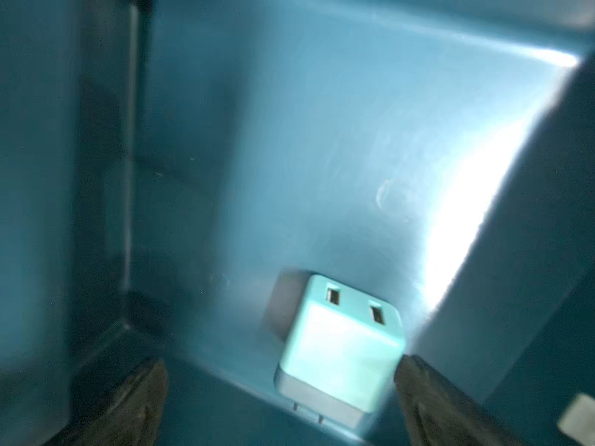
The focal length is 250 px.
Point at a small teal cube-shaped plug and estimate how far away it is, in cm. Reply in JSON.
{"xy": [341, 344], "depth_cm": 9.1}
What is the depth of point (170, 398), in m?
0.131
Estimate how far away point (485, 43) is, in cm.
8.0
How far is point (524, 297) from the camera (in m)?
0.094
